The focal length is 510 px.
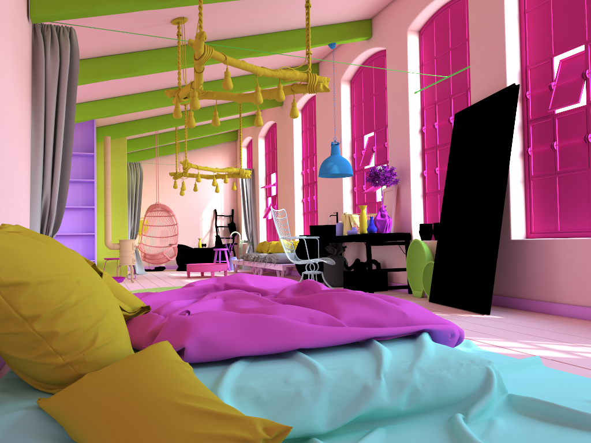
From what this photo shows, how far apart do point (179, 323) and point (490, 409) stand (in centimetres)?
130

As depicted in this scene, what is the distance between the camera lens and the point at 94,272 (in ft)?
6.69

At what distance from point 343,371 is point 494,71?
14.8 feet

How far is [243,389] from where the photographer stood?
1819mm

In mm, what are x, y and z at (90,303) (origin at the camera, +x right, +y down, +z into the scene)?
(-723, 270, 1808)

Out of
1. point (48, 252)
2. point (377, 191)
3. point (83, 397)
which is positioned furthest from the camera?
point (377, 191)

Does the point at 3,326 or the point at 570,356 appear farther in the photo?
the point at 570,356

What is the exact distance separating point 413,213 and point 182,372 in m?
5.69

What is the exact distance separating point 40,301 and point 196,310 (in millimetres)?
944

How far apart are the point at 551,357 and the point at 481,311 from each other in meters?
1.80

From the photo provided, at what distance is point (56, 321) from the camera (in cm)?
168

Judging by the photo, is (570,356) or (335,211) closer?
(570,356)

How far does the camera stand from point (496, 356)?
308 cm

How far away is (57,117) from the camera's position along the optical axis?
466cm

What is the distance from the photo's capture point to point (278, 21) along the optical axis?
688 cm

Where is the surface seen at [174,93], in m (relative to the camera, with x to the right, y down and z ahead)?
(-1.40, -1.55, 5.92)

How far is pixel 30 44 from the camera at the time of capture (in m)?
4.52

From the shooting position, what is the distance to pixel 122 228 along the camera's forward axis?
11.2m

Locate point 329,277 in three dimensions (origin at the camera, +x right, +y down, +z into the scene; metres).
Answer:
(0.53, 0.78, 8.04)

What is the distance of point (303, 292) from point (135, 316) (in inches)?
37.0

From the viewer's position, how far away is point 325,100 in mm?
9479

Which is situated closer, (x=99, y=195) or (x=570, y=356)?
(x=570, y=356)

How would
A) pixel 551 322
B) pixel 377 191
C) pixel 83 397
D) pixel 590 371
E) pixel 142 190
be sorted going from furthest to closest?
pixel 377 191, pixel 142 190, pixel 551 322, pixel 590 371, pixel 83 397
